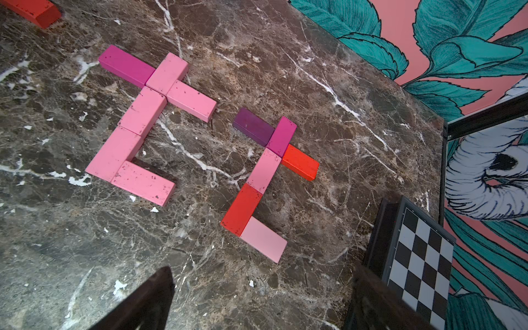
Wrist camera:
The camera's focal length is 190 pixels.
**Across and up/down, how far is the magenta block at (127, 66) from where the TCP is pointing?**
left 17.9 cm / up 9.2 cm

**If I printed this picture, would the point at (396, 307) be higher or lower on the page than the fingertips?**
lower

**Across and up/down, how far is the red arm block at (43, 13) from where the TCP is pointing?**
left 27.3 cm / up 14.7 cm

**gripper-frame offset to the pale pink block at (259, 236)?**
left 0.5 cm / down 9.5 cm / forward 11.9 cm

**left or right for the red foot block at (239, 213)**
left

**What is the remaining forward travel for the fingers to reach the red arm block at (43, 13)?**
roughly 22.2 cm

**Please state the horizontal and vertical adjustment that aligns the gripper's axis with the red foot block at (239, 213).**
left 3.1 cm / down 6.9 cm

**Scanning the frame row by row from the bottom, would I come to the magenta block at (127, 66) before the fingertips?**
no

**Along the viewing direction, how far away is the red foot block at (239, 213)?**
roughly 24.4 cm

